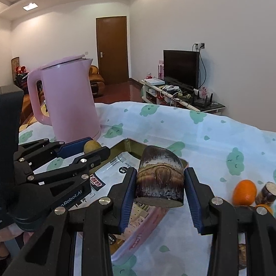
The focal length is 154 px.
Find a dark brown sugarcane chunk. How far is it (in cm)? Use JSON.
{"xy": [160, 175], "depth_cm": 9.9}
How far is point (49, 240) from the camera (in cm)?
4.5
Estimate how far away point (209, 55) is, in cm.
151.3
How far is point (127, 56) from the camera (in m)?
3.97
